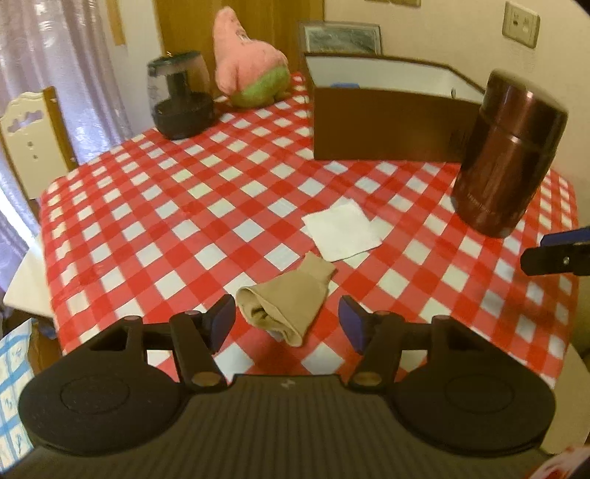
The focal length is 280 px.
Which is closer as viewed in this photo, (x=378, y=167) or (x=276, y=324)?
(x=276, y=324)

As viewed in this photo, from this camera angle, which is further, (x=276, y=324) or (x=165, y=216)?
(x=165, y=216)

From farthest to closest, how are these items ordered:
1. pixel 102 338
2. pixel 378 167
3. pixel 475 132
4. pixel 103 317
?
pixel 378 167, pixel 475 132, pixel 103 317, pixel 102 338

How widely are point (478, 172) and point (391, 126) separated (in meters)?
0.143

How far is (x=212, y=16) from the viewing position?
1.485 feet

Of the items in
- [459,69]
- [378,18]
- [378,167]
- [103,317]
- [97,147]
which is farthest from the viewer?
[97,147]

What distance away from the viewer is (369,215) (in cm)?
32.6

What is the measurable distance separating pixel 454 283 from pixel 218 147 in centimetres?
41.0

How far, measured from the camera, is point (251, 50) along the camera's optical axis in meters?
0.461

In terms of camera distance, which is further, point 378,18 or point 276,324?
point 378,18

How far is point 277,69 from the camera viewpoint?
49.5 centimetres

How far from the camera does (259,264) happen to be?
0.285 metres

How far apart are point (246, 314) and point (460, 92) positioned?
1.966ft

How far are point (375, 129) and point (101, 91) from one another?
1304 millimetres

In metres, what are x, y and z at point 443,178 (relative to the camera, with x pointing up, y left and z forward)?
(0.085, -0.241, 0.370)

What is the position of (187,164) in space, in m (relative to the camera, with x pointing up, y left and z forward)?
(0.113, 0.163, 0.420)

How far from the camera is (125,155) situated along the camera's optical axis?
45.5 cm

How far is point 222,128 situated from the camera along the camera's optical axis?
49.3 cm

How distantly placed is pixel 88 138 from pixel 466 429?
1.529 metres

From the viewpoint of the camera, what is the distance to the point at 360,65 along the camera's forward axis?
1.602 ft

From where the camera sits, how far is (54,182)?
1.364 feet

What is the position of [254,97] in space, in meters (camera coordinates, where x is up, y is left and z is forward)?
(0.275, 0.065, 0.506)

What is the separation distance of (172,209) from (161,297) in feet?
0.444
